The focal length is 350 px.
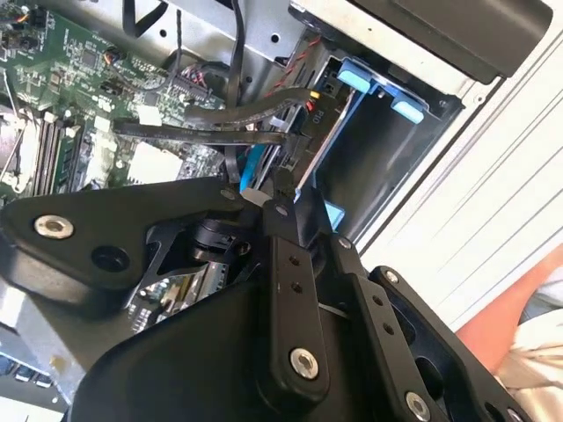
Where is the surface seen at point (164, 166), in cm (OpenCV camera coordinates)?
(-11.4, -4.3, 34.2)

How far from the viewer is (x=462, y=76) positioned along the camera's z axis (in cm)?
15.5

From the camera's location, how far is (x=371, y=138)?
0.261 meters

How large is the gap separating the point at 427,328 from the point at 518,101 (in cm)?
31.7

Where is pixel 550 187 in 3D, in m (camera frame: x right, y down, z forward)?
(0.286, -0.024, 0.365)

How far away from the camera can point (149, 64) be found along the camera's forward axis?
299 mm

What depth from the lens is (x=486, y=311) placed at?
592 millimetres

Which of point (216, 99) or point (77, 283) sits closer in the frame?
point (77, 283)

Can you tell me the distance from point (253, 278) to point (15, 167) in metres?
0.375

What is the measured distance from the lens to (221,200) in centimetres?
10.7

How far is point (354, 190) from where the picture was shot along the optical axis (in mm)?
251

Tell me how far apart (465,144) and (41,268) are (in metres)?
0.371

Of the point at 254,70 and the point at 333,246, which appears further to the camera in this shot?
the point at 254,70

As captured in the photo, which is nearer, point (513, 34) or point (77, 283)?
point (77, 283)

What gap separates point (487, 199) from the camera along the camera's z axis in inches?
14.72

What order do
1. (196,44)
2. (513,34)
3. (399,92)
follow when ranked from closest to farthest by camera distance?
1. (513,34)
2. (399,92)
3. (196,44)

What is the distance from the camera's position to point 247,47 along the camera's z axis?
0.217 metres

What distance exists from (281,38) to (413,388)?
0.204 m

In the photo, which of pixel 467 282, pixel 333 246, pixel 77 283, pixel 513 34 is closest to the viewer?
pixel 77 283

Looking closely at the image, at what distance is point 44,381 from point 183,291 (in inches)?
6.23

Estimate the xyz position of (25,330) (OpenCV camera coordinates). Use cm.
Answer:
(-5.0, 2.3, 6.7)

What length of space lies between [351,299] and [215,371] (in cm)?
4.4

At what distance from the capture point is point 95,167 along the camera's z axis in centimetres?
35.1
